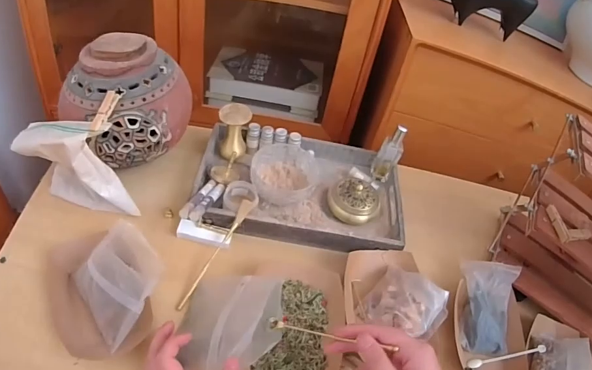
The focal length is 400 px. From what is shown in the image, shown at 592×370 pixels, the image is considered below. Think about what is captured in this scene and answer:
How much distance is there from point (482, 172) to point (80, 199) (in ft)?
2.777

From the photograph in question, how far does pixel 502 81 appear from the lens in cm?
71.3

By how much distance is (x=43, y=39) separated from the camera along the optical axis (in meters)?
0.752

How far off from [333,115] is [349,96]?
0.202 ft

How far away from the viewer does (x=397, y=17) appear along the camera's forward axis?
75.5cm

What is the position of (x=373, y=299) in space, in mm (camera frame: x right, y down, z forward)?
(103, 146, 502)

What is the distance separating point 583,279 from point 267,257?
1.951ft

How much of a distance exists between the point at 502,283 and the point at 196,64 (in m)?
0.715

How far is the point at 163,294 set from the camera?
1.579ft

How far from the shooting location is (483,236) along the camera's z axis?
0.660m

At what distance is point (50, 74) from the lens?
2.637 feet

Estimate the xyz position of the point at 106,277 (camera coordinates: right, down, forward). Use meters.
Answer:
(-0.208, 0.100, 0.397)

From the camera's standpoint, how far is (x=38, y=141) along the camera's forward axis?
43.1 cm

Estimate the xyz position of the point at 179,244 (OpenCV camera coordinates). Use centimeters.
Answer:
(-15.6, 7.9, 52.1)

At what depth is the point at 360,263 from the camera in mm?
545

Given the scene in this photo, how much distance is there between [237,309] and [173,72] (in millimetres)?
350

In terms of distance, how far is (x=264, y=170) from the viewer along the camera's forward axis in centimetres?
61.2

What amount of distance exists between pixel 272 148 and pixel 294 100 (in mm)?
328
